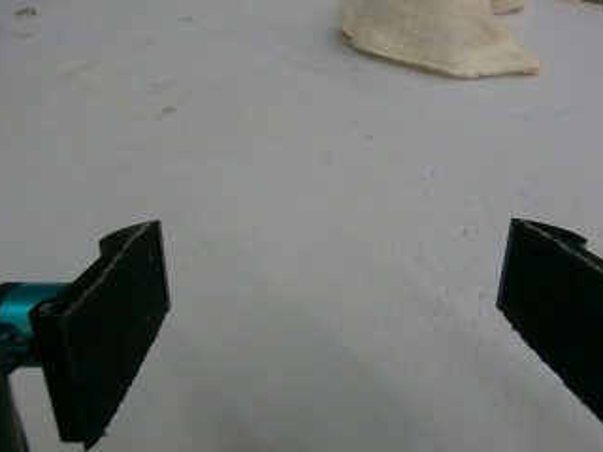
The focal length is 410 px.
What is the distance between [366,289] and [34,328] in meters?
0.126

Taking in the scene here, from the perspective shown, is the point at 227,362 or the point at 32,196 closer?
the point at 227,362

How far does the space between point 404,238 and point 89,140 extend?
0.610ft

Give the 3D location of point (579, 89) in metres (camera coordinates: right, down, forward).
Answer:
(0.180, -0.089, 0.269)

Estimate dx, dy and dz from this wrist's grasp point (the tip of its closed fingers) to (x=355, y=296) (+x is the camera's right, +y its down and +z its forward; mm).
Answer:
(16, 22, 52)

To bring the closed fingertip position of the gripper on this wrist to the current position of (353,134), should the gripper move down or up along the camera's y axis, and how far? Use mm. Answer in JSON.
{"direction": "up", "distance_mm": 59}

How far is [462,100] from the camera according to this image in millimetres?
261

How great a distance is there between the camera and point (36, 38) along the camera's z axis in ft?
1.084

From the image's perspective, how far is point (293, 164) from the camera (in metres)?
0.219

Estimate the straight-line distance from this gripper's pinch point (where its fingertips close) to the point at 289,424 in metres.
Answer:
0.062

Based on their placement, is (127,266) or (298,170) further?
(298,170)

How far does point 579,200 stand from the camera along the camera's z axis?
20.0 cm

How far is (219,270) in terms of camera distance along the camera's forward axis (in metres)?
0.173

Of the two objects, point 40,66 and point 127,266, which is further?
point 40,66

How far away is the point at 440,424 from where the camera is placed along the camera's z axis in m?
0.132

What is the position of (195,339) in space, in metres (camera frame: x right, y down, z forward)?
(-0.040, 0.043, 0.152)

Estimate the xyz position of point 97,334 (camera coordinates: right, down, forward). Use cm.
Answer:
(-3.5, 1.9, 6.9)

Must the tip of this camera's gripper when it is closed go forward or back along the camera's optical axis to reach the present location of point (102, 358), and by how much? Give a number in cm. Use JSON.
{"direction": "back", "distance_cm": 4.2}

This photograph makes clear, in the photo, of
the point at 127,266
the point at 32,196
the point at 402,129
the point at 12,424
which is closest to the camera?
the point at 12,424

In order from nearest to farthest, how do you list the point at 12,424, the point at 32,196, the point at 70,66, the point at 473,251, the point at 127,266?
the point at 12,424
the point at 127,266
the point at 473,251
the point at 32,196
the point at 70,66

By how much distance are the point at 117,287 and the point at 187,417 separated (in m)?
0.077

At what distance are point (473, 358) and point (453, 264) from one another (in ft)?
0.137

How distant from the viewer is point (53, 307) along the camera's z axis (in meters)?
0.063

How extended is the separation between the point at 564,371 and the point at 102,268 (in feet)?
0.298

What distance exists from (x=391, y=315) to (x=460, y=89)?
18.1cm

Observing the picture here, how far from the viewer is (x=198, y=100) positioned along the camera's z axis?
0.263 meters

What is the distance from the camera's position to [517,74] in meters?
0.284
